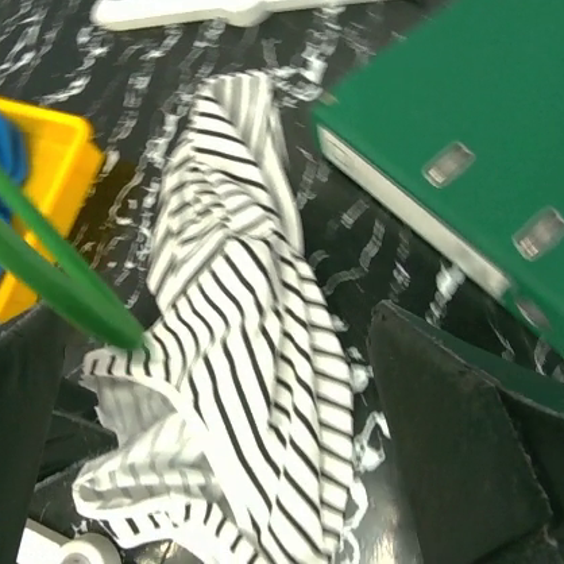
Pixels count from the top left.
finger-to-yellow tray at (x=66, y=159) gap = 42.5 centimetres.
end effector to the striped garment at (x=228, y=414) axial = 8.4 centimetres.
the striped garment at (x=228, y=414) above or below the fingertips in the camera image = Below.
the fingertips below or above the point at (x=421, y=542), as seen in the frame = Above.
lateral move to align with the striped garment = 0.9 centimetres to the right.
